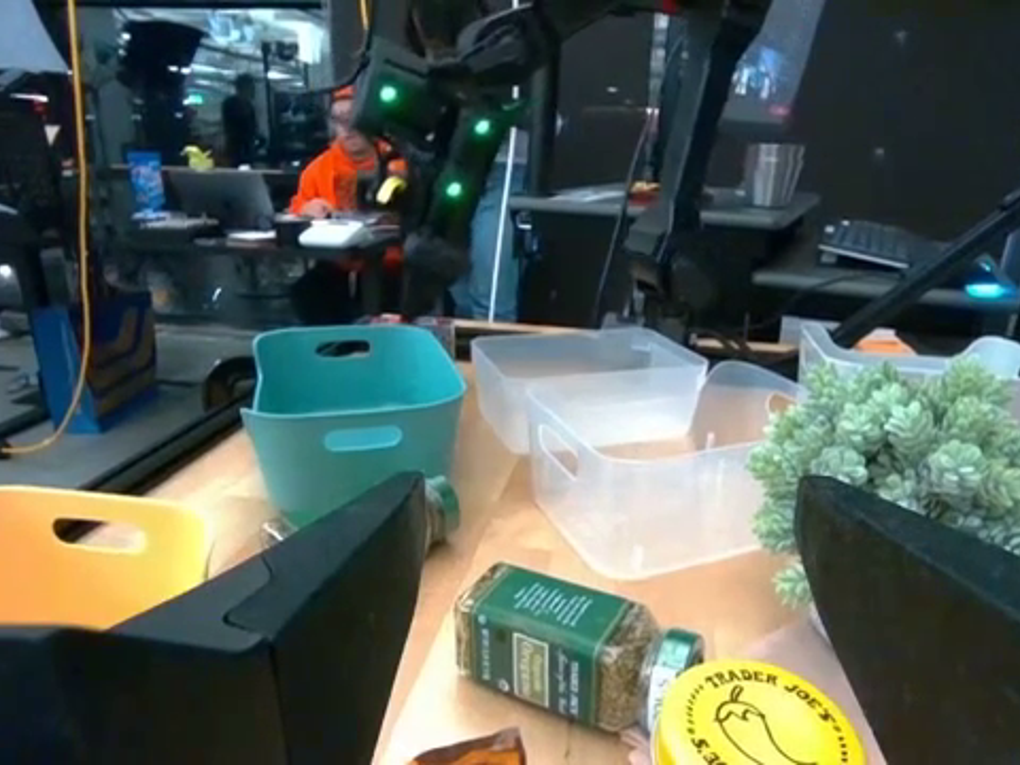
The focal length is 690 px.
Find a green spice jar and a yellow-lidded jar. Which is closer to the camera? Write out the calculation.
Green spice jar: at (559, 640), depth ≈ 29.2 cm
Yellow-lidded jar: at (751, 719), depth ≈ 16.6 cm
Compare the depths: 16.6 < 29.2
Closer: yellow-lidded jar
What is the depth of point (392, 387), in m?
0.619
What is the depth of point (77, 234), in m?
2.113
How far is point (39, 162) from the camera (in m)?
1.972
